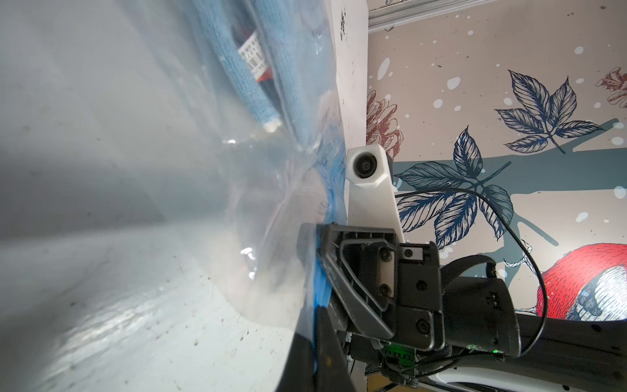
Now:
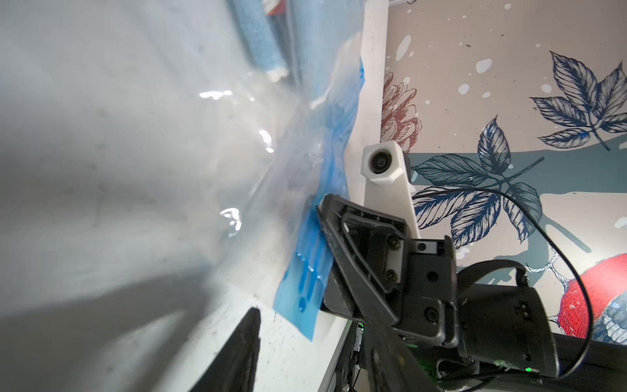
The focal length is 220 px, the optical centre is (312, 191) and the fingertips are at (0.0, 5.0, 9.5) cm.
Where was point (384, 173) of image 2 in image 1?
[369, 178]
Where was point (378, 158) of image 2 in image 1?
[362, 161]
